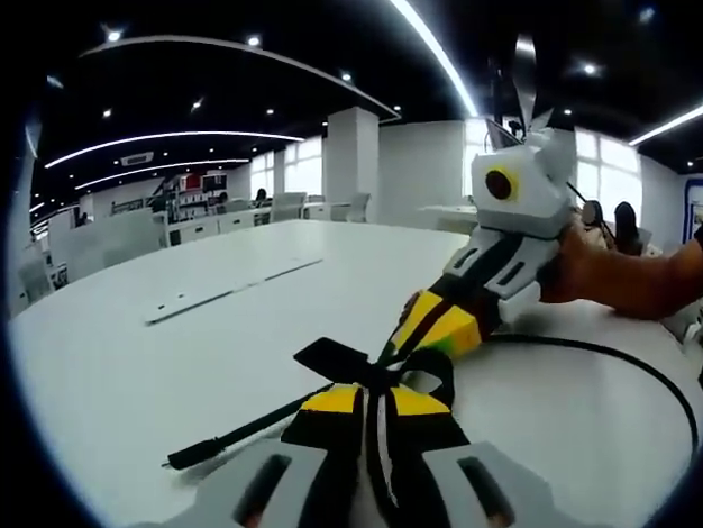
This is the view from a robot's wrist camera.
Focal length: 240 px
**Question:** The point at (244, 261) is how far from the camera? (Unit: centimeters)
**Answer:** 41.9 centimeters

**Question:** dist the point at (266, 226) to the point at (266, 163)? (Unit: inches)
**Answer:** 240.3 inches

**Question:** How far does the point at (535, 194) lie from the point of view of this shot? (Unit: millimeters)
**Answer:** 116 millimeters

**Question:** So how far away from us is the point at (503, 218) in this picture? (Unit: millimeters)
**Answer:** 149 millimeters

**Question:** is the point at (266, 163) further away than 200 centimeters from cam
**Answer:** Yes

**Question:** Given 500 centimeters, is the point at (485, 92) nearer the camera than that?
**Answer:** Yes

